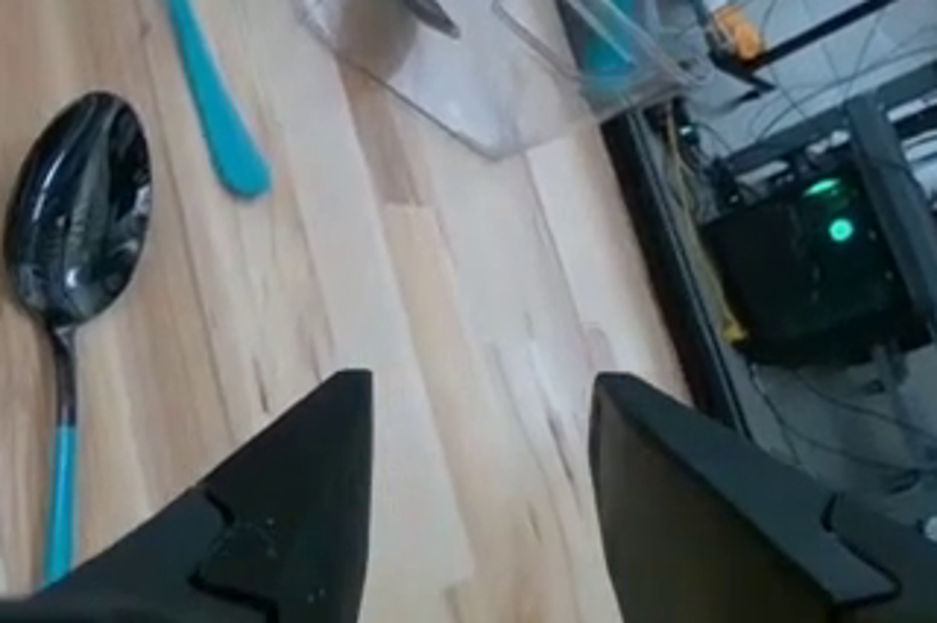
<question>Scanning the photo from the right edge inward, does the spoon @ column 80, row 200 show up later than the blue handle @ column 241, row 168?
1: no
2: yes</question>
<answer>2</answer>
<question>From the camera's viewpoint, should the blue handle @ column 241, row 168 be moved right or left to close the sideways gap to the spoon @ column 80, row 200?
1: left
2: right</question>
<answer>1</answer>
